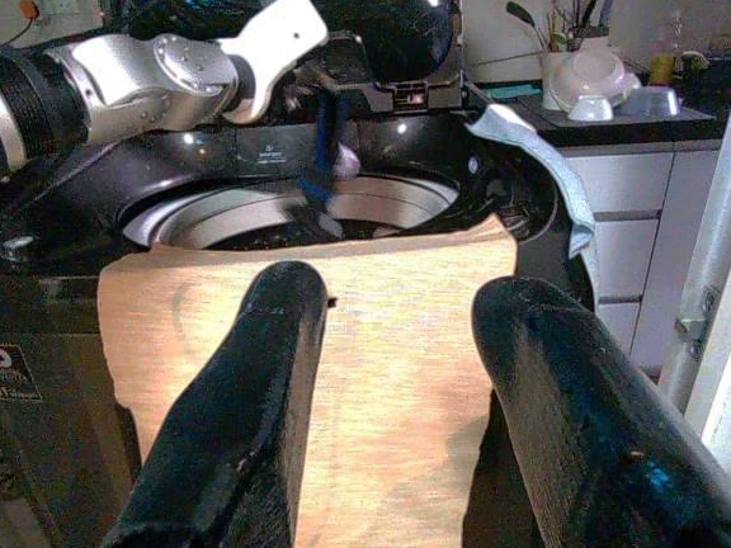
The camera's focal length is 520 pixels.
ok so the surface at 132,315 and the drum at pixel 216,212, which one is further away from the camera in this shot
Farther: the drum at pixel 216,212
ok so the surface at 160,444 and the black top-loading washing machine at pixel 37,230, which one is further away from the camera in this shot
Farther: the black top-loading washing machine at pixel 37,230
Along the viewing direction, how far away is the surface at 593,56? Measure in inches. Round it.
Estimated at 43 inches.
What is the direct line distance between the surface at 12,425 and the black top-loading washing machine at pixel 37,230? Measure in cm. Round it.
Approximately 19 centimeters.
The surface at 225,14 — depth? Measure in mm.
636 millimeters, roughly.
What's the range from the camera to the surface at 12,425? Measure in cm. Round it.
50 centimeters from the camera.
